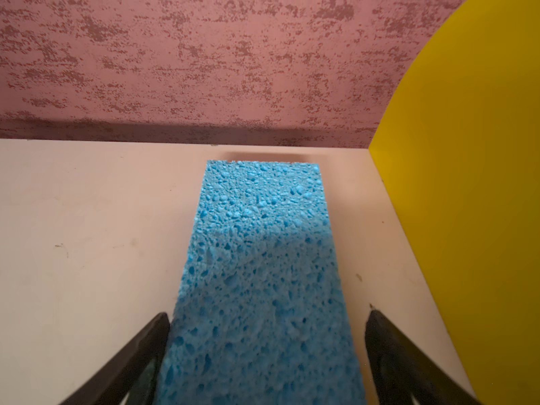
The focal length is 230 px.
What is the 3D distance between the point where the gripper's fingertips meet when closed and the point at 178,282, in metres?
0.05

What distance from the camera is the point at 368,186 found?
0.558 feet

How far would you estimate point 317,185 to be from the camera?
5.64 inches

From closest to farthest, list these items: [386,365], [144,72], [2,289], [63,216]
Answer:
[386,365] → [2,289] → [63,216] → [144,72]

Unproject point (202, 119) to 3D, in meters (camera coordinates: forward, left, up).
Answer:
(0.353, 0.107, 0.121)

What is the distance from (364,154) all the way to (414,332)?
12.4 cm

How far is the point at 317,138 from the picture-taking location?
38.8 centimetres

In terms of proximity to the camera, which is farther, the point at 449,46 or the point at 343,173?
the point at 343,173

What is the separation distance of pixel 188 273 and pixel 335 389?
0.07 meters

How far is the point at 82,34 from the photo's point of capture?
0.26m

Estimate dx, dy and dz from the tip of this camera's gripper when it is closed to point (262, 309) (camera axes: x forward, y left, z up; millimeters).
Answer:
(1, 2, 7)

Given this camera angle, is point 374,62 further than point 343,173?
Yes

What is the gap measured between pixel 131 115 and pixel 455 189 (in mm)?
401

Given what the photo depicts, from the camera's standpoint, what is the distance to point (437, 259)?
12.2 cm

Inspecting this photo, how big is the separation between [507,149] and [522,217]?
25mm

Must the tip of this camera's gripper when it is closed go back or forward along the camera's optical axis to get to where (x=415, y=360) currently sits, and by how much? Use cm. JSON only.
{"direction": "back", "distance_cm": 2.6}

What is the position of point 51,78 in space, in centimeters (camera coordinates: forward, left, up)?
(30.1, 30.0, 15.9)

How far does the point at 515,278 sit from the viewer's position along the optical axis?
0.09 m

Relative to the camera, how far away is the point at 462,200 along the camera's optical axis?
0.355ft

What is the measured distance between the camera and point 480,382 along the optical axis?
9.9 centimetres

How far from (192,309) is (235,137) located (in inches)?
12.61

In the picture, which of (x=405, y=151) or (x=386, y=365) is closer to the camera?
(x=386, y=365)

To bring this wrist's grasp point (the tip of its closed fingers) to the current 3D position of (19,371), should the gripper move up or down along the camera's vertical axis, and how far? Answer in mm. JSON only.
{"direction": "down", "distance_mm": 17}

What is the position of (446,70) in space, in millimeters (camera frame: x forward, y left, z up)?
(118, -91, 63)

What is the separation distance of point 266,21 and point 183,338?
0.30 metres

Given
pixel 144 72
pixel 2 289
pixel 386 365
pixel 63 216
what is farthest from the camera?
pixel 144 72

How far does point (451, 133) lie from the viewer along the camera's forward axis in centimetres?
11.5
